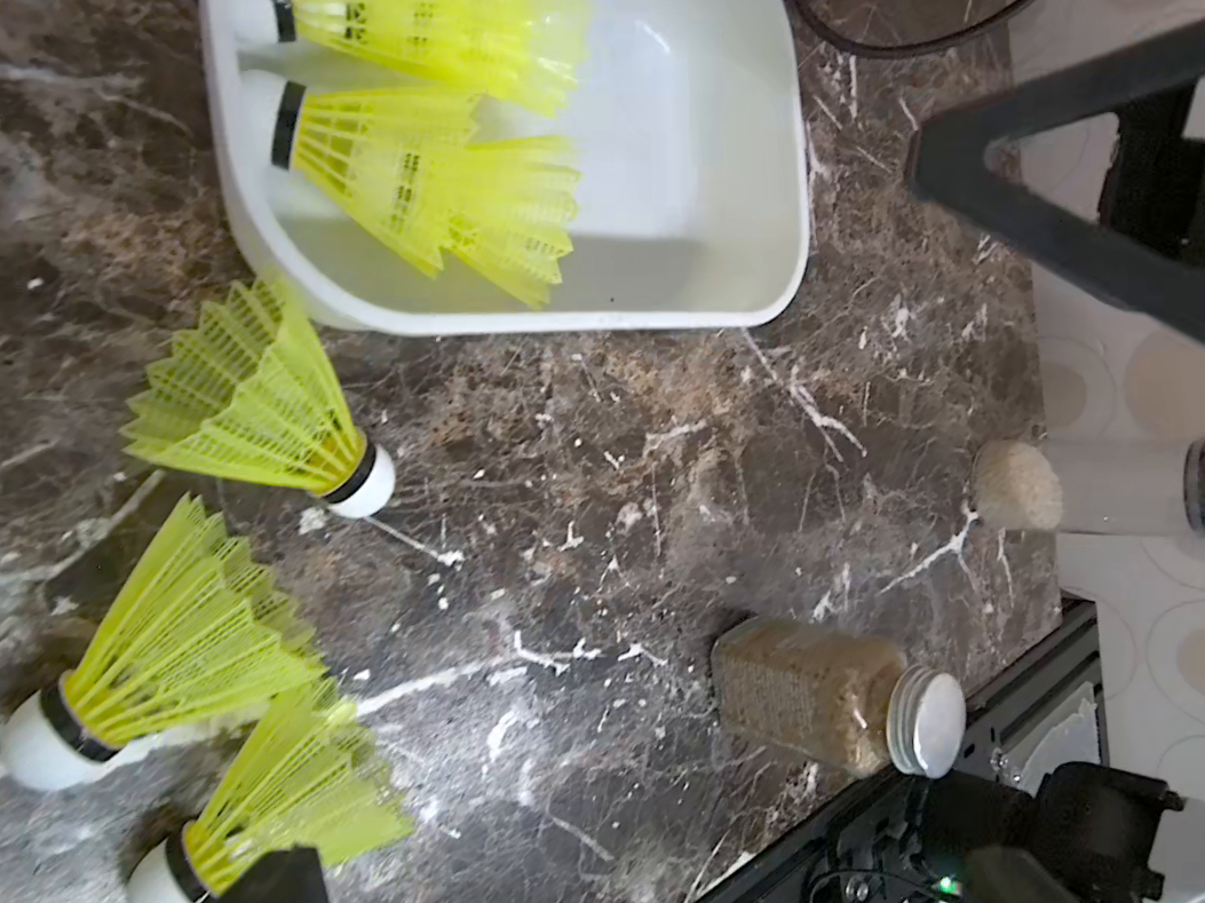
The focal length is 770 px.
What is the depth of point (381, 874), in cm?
29.0
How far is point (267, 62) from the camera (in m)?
0.269
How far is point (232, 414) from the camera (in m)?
0.213
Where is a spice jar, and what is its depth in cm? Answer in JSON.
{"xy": [815, 691], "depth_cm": 34.8}
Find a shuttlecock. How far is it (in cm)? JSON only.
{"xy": [205, 643], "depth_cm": 21.0}
